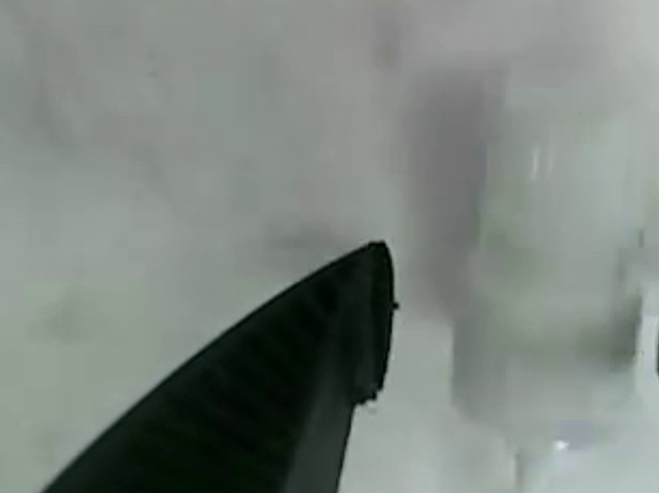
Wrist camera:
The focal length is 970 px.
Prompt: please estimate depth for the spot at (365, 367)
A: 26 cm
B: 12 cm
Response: B

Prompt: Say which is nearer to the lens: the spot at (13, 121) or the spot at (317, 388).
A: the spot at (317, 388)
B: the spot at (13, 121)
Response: A

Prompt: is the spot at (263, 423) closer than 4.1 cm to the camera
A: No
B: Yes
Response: A

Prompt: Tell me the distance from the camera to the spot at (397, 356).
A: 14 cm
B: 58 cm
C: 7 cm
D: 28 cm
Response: A

